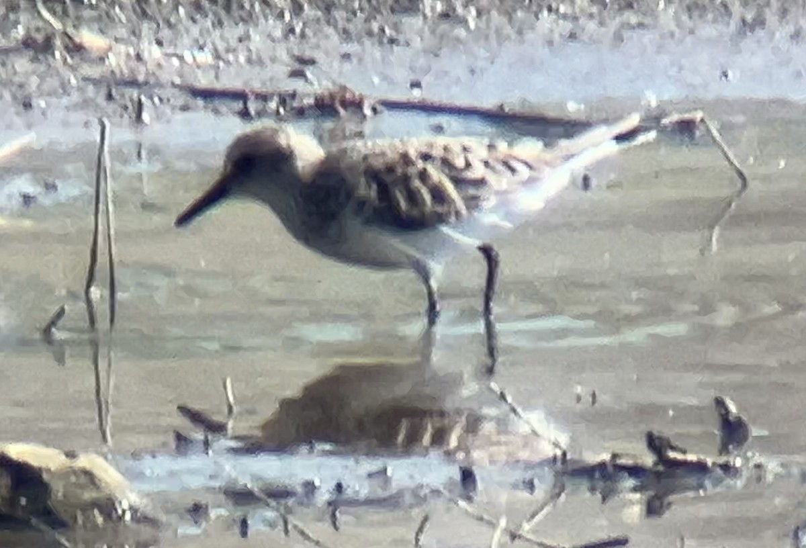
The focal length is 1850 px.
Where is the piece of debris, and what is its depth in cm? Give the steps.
Position in the image: (730, 426)
Endpoints: (724, 396), (736, 451)
Apparent size = √((736 - 724)² + (451 - 396)²) = 56 px
Physical size ≈ 1.6 cm
Depth = focal length × physical size / apparent size = 1850 × 1.6 / 56 = 52.9 cm
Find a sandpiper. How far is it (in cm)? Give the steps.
Position in the image: (404, 191)
Endpoints: (178, 217), (652, 136)
Apparent size = √((652 - 178)² + (217 - 136)²) = 481 px
Physical size ≈ 14.0 cm
Depth = focal length × physical size / apparent size = 1850 × 14.0 / 481 = 53.8 cm
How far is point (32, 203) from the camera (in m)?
0.558
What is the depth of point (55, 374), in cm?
52.6
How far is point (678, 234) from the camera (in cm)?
54.9
